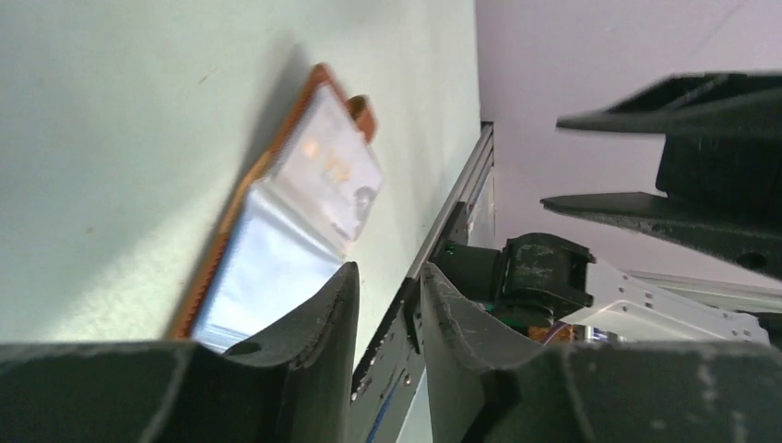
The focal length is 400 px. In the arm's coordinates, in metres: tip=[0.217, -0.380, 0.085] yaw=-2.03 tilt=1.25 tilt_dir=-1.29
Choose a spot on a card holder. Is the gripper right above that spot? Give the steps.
Card holder: pixel (321, 78)
Going straight down, the gripper lands at: (239, 250)
Error right in the image ≈ 0.046 m
Error up in the image ≈ 0.080 m
Image right, in the arm's axes = (cos(yaw), sin(yaw)) = (cos(-2.03), sin(-2.03)) = (-0.443, -0.896)
Image up, in the arm's axes = (-sin(yaw), cos(yaw)) = (0.896, -0.443)
Move = error right × image right + error up × image up = 0.046 × (-0.443, -0.896) + 0.080 × (0.896, -0.443) = (0.051, -0.077) m
Target = tip + move = (0.217, -0.380) + (0.051, -0.077) = (0.268, -0.457) m
Distance to move = √(0.051² + (-0.077)²) = 0.092 m
Lined up (within 0.02 m)? 0.092 ≥ 0.02, so no
